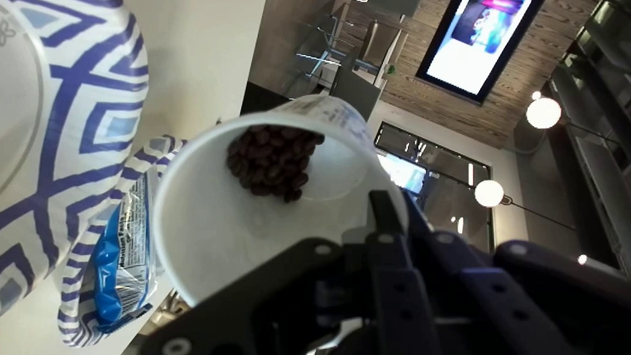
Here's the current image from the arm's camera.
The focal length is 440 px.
Looking through the camera, the spot at pixel <354, 91> is about 3.39m away.
The straight-line distance between the cup @ <213, 226> and the spot at pixel <567, 61> is 4.29m.
Between the spot at pixel <109, 298> and the cup @ <213, 226>, the one that comes first in depth is the cup @ <213, 226>.
From where the picture was taken, the spot at pixel <521, 55> is about 3.84m away.
